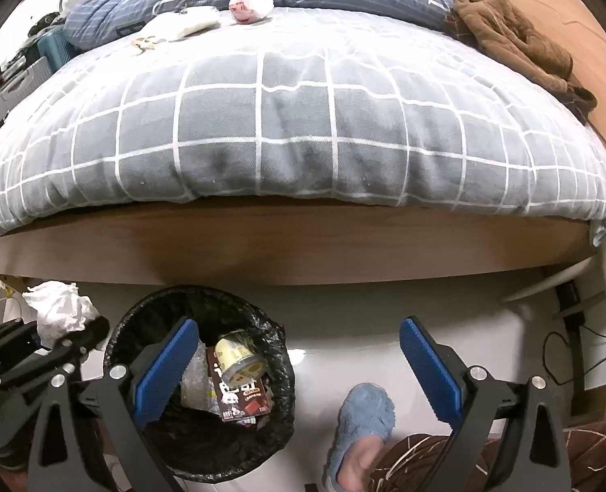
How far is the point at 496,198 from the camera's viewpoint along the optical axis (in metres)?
0.153

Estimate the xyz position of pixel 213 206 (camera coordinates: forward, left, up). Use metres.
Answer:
(0.188, 0.071, 0.032)

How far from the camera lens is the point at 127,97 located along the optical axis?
0.388 feet

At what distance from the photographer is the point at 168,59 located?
0.439 feet

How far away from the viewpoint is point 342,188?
153mm

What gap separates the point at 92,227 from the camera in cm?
19.2

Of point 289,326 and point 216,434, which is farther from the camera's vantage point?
point 289,326

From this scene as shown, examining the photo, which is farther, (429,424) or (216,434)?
(429,424)

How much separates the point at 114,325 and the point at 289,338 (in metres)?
0.480

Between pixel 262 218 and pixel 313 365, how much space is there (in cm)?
41.6

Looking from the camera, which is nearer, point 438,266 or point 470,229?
point 470,229

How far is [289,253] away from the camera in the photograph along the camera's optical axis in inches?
10.11

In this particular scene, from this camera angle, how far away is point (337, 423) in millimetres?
440

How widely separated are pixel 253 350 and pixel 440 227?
31.9 centimetres

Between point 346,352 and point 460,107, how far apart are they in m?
0.511

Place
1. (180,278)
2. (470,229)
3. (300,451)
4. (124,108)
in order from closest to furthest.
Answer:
1. (124,108)
2. (470,229)
3. (180,278)
4. (300,451)

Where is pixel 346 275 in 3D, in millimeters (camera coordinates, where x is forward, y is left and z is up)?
(313, -56, -37)

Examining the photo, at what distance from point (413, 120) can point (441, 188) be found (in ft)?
0.166

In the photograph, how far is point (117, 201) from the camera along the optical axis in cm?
15.0

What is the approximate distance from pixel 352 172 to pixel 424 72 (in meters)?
0.123

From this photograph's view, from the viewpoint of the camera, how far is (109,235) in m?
0.207

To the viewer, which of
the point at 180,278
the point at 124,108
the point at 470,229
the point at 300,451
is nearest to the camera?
the point at 124,108

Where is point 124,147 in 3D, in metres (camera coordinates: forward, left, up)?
(0.121, 0.114, 0.064)
